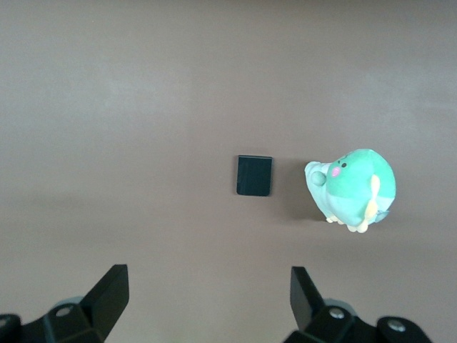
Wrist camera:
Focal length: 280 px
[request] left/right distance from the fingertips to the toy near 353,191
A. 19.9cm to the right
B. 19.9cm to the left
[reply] A.
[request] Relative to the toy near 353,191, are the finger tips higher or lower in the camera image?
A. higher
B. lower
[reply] B.
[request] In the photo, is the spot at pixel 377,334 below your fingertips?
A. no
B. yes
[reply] B.
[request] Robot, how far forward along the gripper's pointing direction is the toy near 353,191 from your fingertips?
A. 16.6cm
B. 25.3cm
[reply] B.
